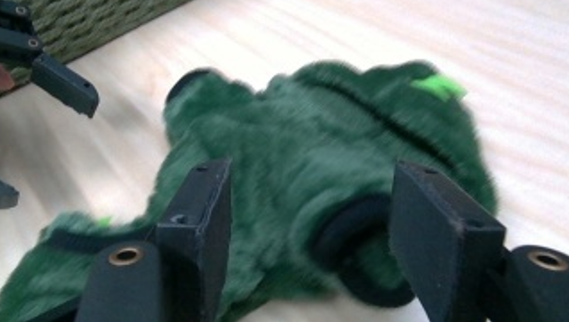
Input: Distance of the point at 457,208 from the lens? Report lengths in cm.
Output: 7.6cm
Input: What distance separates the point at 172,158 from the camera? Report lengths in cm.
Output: 19.4cm
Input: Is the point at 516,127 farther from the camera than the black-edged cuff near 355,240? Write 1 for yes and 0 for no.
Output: 1
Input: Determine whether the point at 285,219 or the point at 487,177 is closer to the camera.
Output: The point at 285,219
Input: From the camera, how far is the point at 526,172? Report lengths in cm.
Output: 21.1cm
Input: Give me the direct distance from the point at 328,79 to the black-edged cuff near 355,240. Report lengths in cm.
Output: 11.1cm
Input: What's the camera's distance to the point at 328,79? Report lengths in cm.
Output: 21.8cm
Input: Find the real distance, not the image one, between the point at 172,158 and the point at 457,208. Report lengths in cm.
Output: 14.8cm
